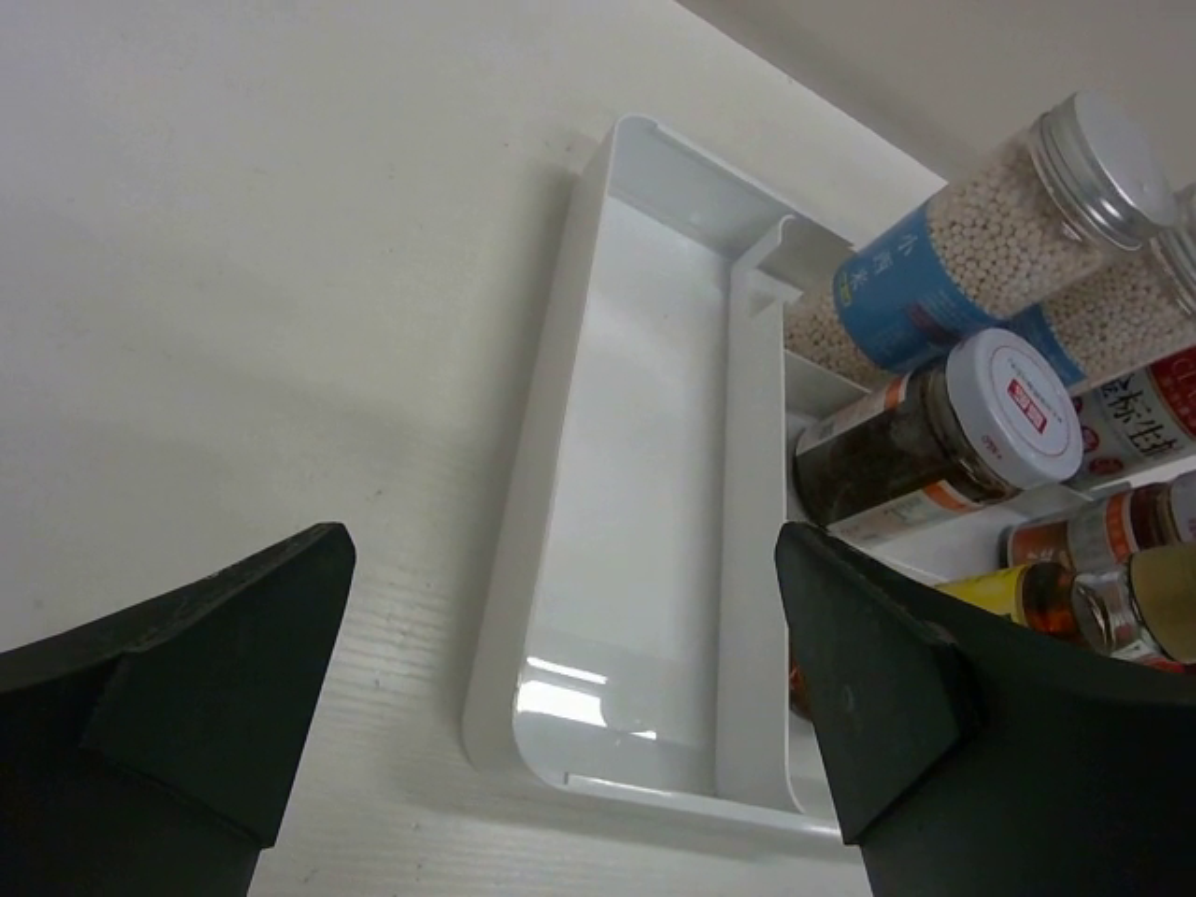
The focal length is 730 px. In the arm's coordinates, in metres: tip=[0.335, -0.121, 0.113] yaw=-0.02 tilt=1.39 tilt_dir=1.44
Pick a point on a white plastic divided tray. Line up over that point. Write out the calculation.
White plastic divided tray: at (628, 683)
Spot straight below the gripper: (413, 641)
Error right in the picture ≈ 0.077 m
Error up in the picture ≈ -0.006 m
Picture right, in the arm's axes = (cos(yaw), sin(yaw)) = (cos(-0.02), sin(-0.02)) = (1.000, -0.020)
Picture up, in the arm's axes = (-sin(yaw), cos(yaw)) = (0.020, 1.000)
Move = error right × picture right + error up × picture up = 0.077 × (1.000, -0.020) + (-0.006) × (0.020, 1.000) = (0.077, -0.008) m
Goal = tip + move = (0.335, -0.121) + (0.077, -0.008) = (0.412, -0.129) m
Length of the move = √(0.077² + (-0.008)²) = 0.077 m
Lined up to begin with (within 0.02 m)? 0.077 ≥ 0.02, so no
